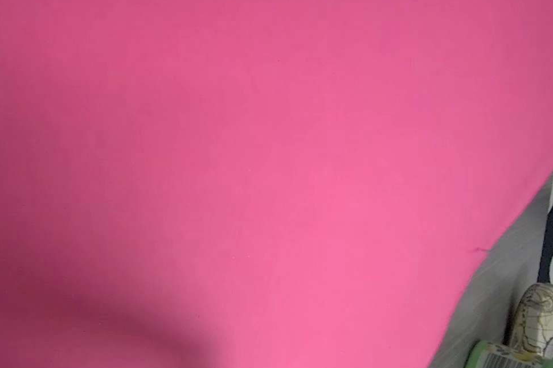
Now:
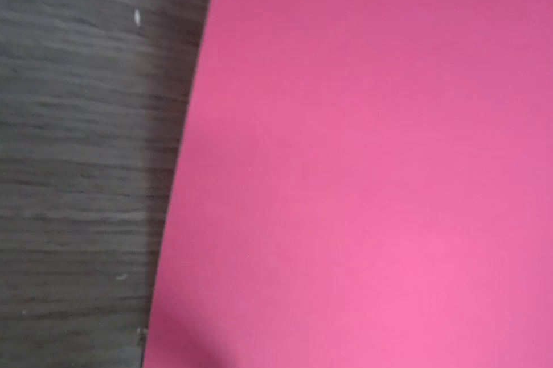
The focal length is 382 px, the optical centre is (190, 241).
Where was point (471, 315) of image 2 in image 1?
[225, 129]
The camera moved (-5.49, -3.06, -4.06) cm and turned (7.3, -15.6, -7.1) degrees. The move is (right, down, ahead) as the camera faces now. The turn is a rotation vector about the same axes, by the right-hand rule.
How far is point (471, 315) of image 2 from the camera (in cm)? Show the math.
In image 1: (225, 129)
Lens distortion: small, but non-square pixels can throw off triangulation
Depth by eye ~ 11.6 cm
